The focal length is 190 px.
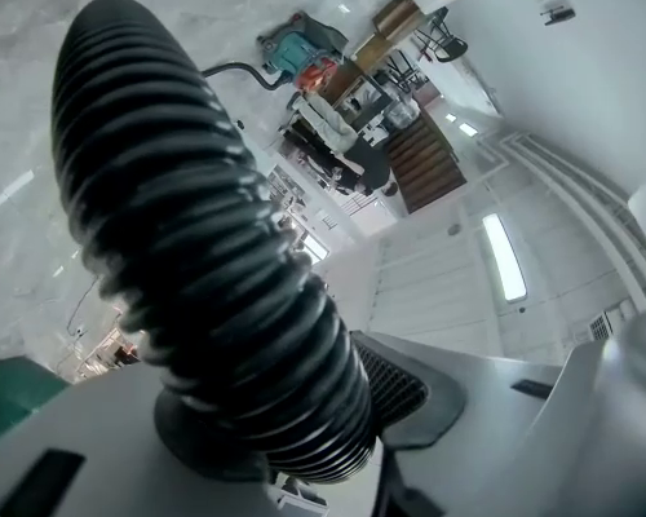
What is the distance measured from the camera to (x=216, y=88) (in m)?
0.854

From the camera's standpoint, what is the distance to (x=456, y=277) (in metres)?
2.201

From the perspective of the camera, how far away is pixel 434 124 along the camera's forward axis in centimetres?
341.8

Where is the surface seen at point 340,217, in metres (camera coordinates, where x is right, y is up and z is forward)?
(0.363, 0.830, 3.943)

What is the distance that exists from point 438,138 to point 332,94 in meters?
2.466

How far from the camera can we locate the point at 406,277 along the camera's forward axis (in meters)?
2.913

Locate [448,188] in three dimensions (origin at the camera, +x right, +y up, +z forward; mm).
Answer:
(2346, 1247, 3164)

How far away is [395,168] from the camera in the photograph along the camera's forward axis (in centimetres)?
413.5

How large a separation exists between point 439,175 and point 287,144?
2964 millimetres

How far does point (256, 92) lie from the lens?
4.021 ft

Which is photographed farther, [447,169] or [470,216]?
[447,169]

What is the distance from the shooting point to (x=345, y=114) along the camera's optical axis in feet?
8.401

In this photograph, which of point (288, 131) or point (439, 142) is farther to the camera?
point (439, 142)

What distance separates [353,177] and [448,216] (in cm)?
177.4

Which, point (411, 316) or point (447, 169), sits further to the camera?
point (447, 169)

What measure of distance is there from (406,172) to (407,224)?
1.357 m

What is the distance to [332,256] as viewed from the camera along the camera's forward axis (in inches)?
197.73

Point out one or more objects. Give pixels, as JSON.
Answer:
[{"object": "thick hose", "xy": [194, 229]}]
